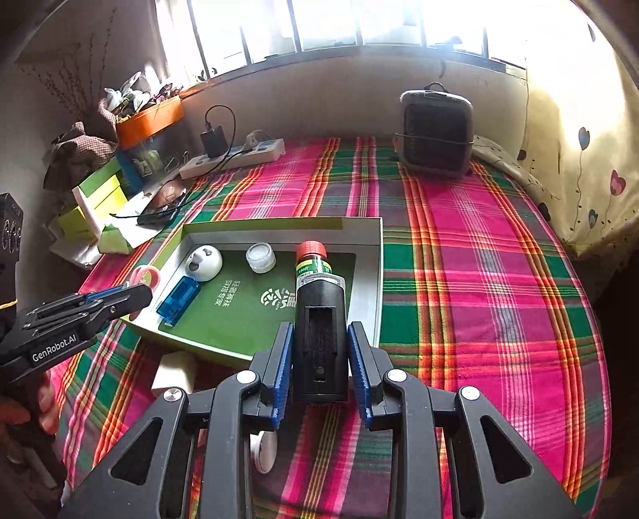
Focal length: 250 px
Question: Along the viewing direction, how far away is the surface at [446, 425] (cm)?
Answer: Roughly 6.2 centimetres

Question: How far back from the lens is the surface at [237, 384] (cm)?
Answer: Roughly 7.3 centimetres

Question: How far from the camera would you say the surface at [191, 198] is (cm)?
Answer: Roughly 40.8 centimetres

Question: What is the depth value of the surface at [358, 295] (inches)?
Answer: Roughly 8.2 inches

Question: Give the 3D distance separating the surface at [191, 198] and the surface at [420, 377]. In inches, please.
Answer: Roughly 17.9 inches

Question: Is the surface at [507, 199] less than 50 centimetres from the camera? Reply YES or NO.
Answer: YES

